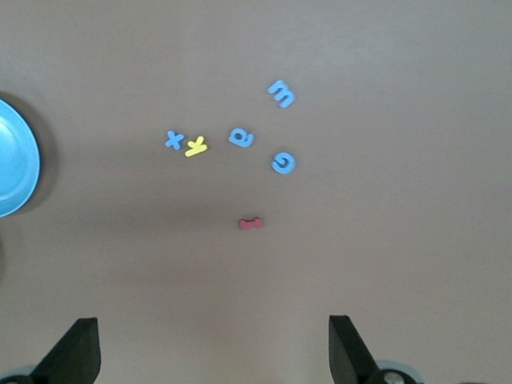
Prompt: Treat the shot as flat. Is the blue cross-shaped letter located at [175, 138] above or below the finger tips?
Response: In the shot, the blue cross-shaped letter located at [175, 138] is above the finger tips.

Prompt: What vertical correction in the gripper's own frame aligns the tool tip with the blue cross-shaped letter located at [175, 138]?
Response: The gripper should go 7.4 centimeters up.

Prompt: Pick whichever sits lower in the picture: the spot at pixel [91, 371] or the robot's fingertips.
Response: In the picture, the spot at pixel [91, 371] appears lower than the robot's fingertips.

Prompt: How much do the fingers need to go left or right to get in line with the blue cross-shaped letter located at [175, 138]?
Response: Estimate: 8.2 centimeters to the left.

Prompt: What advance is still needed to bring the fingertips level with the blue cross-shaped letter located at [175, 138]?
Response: 43.6 centimeters.

